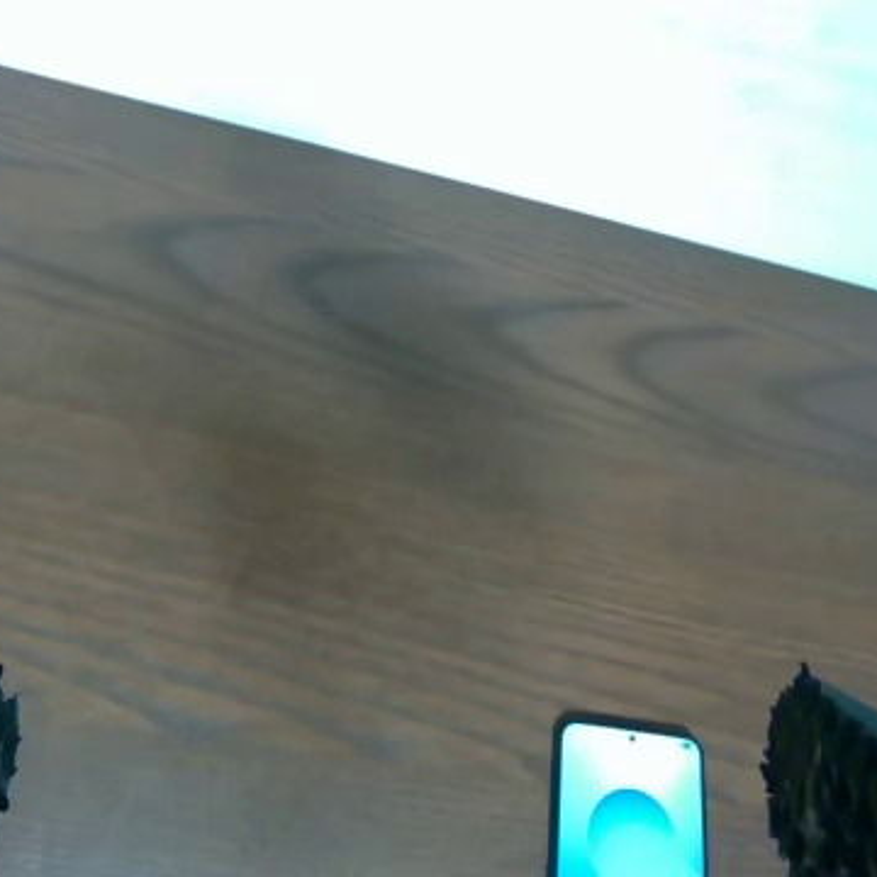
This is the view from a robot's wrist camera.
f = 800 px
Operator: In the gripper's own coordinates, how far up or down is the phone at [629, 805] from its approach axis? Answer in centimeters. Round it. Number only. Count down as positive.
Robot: 25
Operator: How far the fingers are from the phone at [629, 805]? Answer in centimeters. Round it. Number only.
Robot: 33
